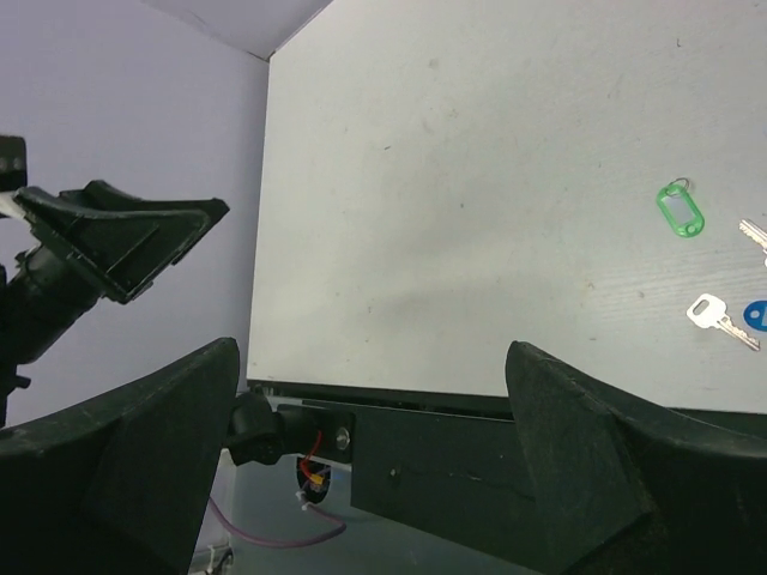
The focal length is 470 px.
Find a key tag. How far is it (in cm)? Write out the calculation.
Position in the image: (675, 203)
Edges: (668, 183), (694, 234)
Size in the image = √((694 − 668)² + (234 − 183)²) = 57 px
Physical size ≈ 4.9 cm
Distance from the camera = focal length × physical size / size in the image = 470 × 4.9 / 57 = 40.4 cm
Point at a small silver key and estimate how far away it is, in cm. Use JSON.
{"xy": [707, 312], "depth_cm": 36.2}
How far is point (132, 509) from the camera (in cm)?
8.3
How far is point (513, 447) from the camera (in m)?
0.473
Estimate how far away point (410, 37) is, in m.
0.680
